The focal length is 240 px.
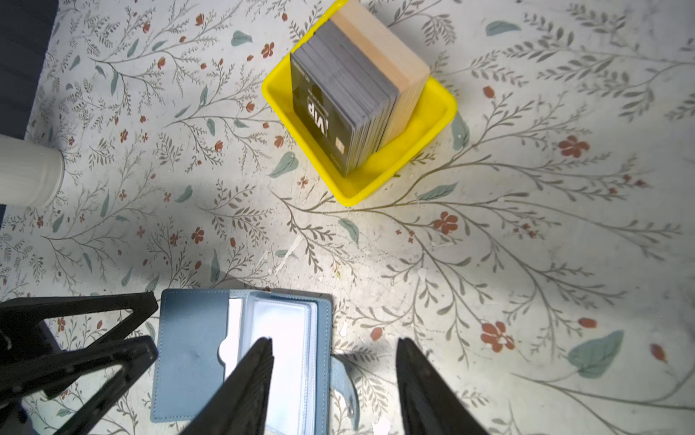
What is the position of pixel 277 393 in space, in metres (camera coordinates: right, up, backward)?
(-0.050, -0.140, -0.203)

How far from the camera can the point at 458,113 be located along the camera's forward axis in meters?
0.186

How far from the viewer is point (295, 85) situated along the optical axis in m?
0.202

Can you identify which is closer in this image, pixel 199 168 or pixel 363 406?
pixel 363 406

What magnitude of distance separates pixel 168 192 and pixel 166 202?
0.011 metres

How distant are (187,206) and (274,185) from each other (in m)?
0.113

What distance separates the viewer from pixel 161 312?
0.650 ft

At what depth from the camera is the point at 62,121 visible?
15.33 inches

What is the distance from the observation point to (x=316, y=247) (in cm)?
21.2

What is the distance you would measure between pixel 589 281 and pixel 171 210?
0.369 metres

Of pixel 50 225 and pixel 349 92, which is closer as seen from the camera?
pixel 349 92

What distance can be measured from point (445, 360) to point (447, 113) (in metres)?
0.153

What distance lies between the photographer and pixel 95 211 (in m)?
0.327

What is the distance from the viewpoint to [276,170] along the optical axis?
23.6 cm

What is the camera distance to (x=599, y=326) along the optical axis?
0.143 metres

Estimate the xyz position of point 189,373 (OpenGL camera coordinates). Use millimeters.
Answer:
(-121, -122, -199)

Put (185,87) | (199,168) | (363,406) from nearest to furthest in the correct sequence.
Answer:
(363,406) < (199,168) < (185,87)
